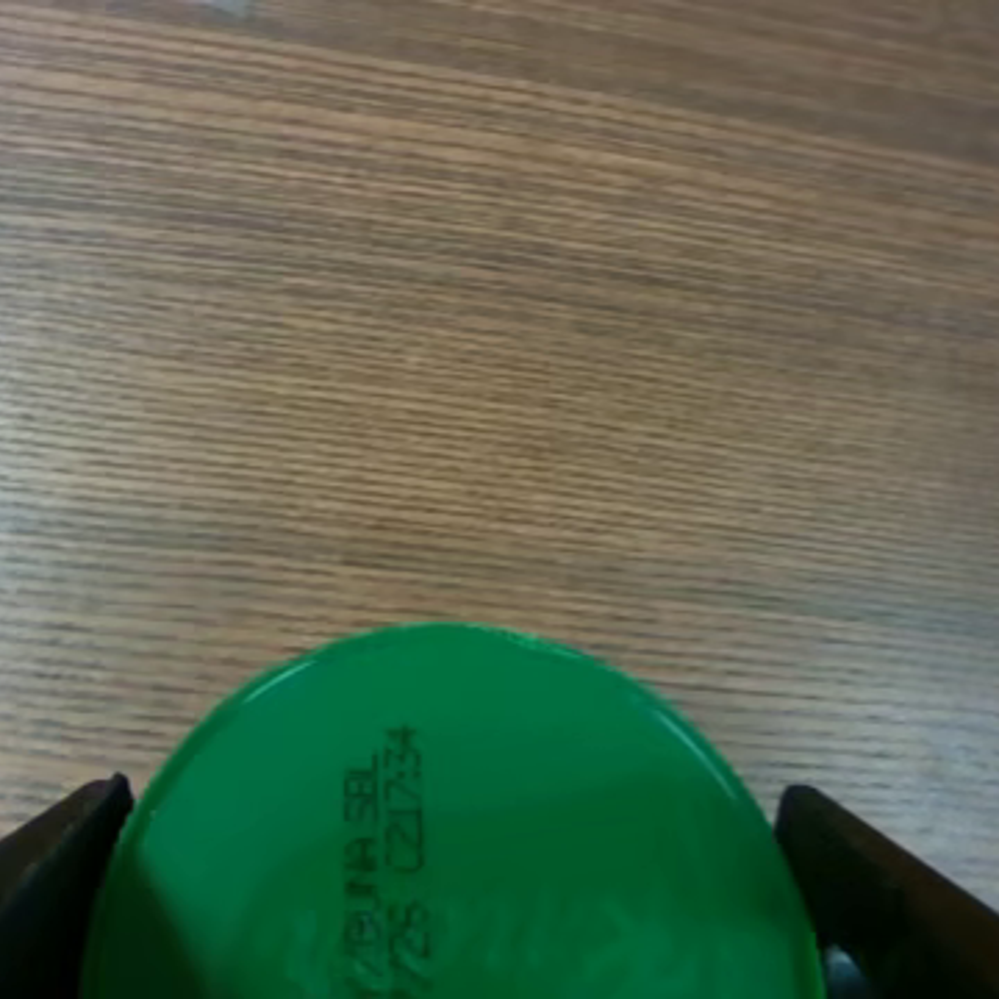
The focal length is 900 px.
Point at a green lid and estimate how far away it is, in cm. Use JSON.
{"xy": [445, 822], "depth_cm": 7.6}
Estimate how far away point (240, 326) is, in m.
0.171
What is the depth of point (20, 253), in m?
0.168
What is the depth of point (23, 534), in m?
0.162
